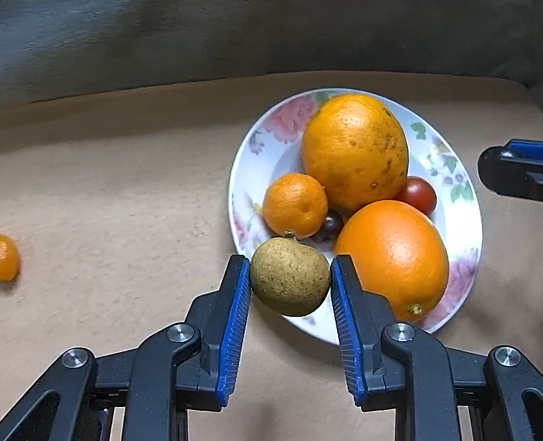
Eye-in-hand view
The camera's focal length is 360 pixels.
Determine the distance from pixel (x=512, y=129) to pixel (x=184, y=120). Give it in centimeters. About 33.0 cm
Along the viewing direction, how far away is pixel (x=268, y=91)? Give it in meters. About 0.250 m
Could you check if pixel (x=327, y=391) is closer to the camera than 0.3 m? Yes
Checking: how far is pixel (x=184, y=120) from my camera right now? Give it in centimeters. About 23.7 cm
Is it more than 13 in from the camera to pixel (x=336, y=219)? No
